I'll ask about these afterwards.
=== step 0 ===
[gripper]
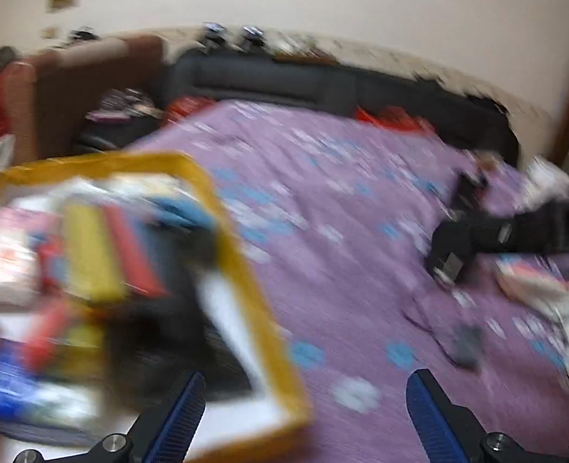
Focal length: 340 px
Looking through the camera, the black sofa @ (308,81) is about 1.48 m away.
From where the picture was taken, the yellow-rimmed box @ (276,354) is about 0.17 m away.
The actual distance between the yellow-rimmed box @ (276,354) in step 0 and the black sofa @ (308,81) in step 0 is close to 1.54 m.
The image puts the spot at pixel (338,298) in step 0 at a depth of 0.26 m.
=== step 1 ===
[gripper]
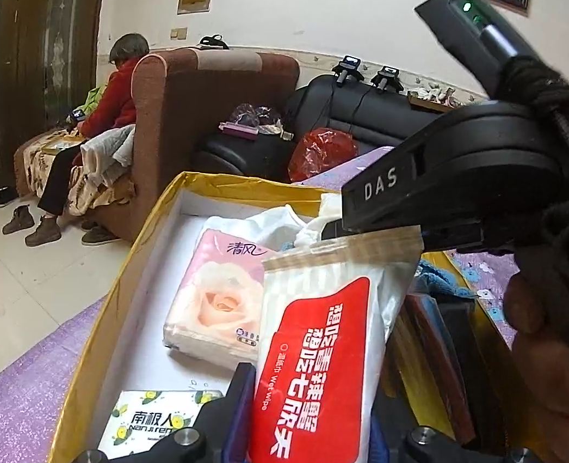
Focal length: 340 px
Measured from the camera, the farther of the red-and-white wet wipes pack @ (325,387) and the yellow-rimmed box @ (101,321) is the yellow-rimmed box.
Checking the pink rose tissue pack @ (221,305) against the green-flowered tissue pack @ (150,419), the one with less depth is the green-flowered tissue pack.
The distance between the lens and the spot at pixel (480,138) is 0.07 m.
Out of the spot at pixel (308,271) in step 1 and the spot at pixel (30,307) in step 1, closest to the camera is the spot at pixel (308,271) in step 1.
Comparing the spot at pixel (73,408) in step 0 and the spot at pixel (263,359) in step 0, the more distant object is the spot at pixel (263,359) in step 0.
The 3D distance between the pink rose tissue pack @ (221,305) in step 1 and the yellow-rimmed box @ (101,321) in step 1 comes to 0.06 m.
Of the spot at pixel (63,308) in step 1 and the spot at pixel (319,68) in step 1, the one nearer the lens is the spot at pixel (63,308) in step 1.
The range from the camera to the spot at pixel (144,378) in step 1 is 0.15 m.
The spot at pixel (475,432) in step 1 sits 0.12 m from the camera.
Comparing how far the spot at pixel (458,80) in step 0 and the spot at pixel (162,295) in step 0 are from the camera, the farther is the spot at pixel (458,80) in step 0.
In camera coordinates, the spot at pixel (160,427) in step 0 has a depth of 0.07 m.
